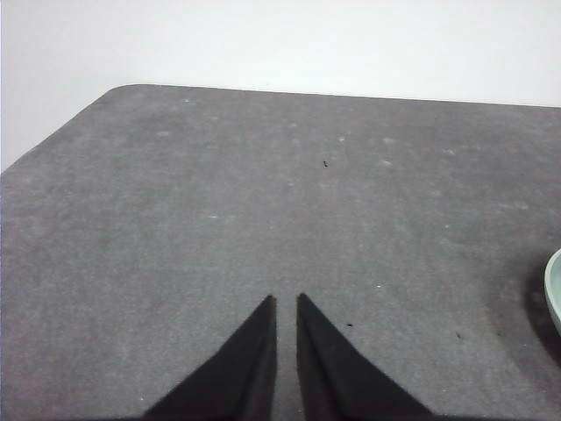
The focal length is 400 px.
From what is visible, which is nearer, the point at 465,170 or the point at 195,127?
the point at 465,170

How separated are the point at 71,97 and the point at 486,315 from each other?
2.368 feet

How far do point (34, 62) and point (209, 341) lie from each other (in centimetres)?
65.1

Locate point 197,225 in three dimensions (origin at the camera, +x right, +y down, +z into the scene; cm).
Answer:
(-8.0, 1.3, 35.7)

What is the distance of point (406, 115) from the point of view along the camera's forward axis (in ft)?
2.10

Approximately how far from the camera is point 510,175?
0.48 metres

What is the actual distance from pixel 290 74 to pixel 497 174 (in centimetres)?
37.7

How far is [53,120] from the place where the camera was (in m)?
0.72

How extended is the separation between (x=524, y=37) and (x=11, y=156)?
94.0cm

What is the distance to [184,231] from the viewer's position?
34.8 cm

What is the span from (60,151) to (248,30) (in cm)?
35.4

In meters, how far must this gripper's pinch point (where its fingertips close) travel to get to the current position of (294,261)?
0.20

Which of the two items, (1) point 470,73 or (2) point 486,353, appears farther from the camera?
(1) point 470,73

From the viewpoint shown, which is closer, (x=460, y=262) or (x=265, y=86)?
(x=460, y=262)

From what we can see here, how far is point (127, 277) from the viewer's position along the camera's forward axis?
298mm

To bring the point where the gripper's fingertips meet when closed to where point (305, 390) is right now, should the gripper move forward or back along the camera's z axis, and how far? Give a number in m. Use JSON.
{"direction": "back", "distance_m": 0.017}

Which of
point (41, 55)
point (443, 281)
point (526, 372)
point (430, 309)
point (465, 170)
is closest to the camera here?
point (526, 372)

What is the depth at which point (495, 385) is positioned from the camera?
238 mm

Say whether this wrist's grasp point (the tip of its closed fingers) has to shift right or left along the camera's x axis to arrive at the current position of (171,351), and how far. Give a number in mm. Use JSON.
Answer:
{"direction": "left", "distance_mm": 72}

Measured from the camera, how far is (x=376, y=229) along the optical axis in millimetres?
368

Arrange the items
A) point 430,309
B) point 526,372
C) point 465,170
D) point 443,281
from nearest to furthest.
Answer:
point 526,372
point 430,309
point 443,281
point 465,170

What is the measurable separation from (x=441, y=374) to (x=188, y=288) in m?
0.18

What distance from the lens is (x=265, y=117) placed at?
598mm

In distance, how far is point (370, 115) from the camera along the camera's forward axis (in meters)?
0.63

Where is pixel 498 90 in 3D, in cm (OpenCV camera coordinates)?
(37.5, -21.4, 71.2)

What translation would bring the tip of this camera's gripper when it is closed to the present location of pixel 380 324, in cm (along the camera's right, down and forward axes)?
(6.3, 4.8, 15.0)

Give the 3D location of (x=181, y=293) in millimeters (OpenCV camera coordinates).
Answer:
(-76, 59, 287)
